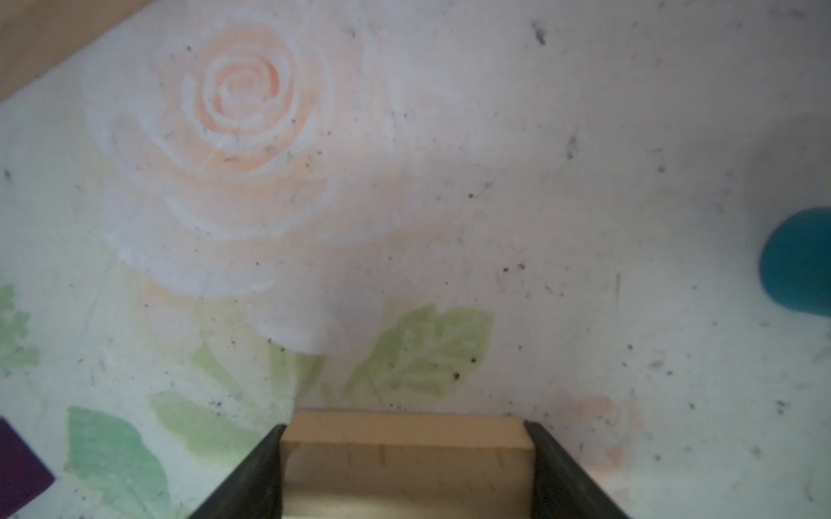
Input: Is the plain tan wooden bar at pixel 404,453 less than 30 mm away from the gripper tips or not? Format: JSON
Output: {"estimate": true}
